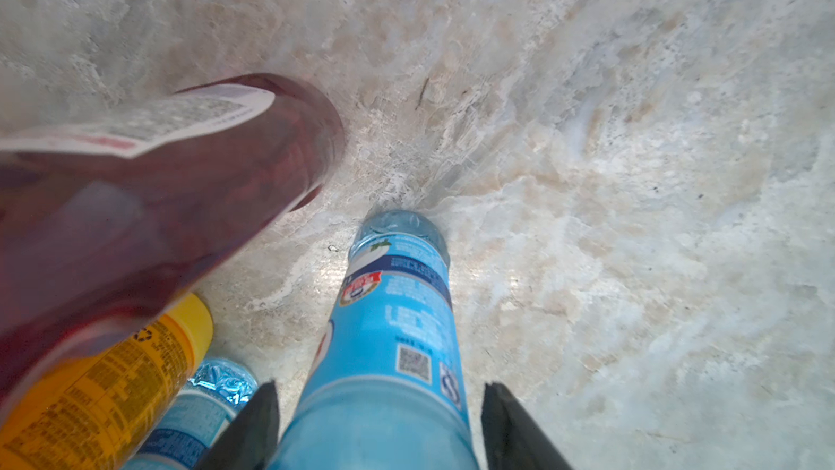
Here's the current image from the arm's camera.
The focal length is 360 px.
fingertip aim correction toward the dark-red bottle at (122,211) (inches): 1.7 to the left; 2.4 up
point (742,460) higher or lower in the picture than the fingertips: lower
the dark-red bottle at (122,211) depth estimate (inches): 2.2
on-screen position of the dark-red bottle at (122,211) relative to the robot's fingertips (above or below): above
